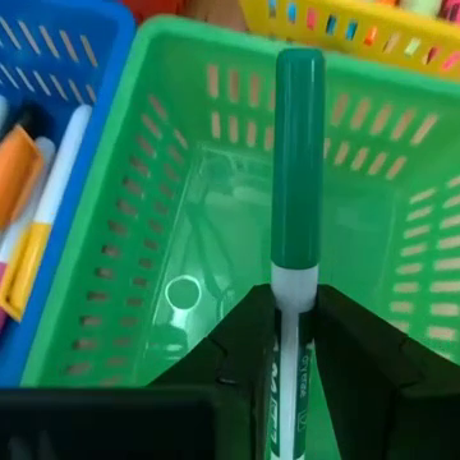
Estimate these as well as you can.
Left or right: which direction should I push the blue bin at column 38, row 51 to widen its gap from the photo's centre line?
left
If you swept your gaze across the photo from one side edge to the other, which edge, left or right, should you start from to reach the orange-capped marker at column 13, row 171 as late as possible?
right
